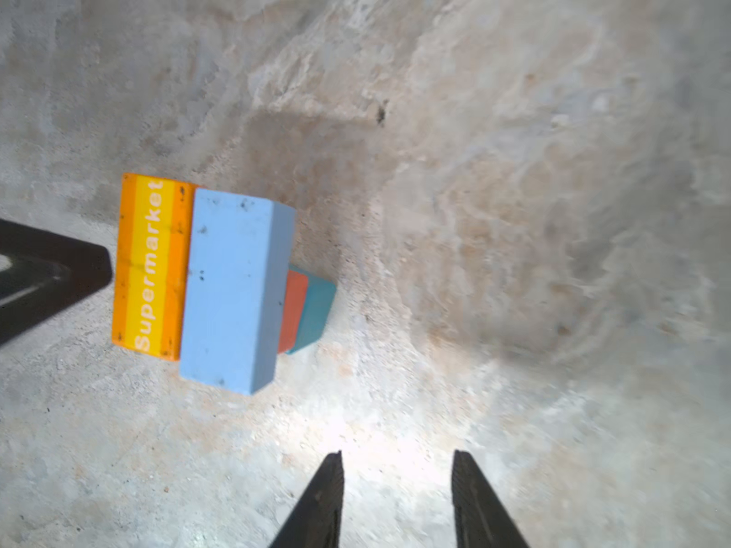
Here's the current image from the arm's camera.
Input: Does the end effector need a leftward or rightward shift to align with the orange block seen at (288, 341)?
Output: Left.
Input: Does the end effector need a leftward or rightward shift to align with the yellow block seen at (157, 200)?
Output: Left.
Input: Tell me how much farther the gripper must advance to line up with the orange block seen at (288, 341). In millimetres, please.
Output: 43 mm.
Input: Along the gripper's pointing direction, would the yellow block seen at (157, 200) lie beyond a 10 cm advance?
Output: No.
